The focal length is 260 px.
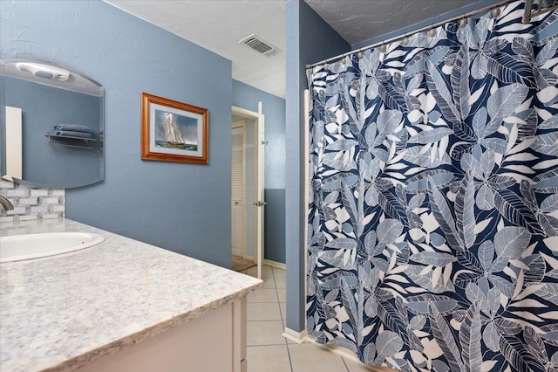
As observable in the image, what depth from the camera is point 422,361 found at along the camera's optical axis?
132cm

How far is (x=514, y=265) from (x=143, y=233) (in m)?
2.24

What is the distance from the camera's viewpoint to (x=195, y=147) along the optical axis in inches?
91.0

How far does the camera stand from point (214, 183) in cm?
247

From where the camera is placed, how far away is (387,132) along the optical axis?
144 cm

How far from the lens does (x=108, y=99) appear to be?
178cm

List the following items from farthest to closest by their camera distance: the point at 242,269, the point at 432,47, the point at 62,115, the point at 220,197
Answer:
the point at 242,269 > the point at 220,197 > the point at 62,115 > the point at 432,47

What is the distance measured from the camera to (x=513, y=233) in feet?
3.65

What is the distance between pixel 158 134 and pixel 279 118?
77.3 inches

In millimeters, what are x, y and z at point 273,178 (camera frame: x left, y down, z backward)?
(79, -104, -3574)

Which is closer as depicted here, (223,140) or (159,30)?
(159,30)

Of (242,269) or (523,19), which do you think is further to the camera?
(242,269)

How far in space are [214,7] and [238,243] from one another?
2.86 meters

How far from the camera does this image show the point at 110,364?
1.46 ft

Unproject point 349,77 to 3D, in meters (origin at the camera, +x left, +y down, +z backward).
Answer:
(-0.44, -0.68, -1.60)

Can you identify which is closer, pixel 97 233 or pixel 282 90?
pixel 97 233

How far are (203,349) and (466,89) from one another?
1.51 meters

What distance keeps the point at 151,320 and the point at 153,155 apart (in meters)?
1.78

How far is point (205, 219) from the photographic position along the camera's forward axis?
2393 millimetres

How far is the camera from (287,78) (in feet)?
6.13

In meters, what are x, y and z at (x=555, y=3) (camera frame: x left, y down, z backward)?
(-1.05, -0.69, -0.97)

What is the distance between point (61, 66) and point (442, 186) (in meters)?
2.29

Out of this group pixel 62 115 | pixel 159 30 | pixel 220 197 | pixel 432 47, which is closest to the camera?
pixel 432 47
